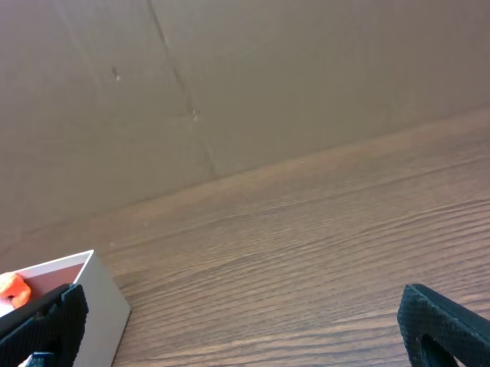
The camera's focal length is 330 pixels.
Compared with the jaws, is the orange toy at pixel (6, 285) on the left or the right?
[a] left
[b] right
a
With 300 mm more along my pointing direction, would I still be short of the orange toy at pixel (6, 285)?
[a] Yes
[b] No
b
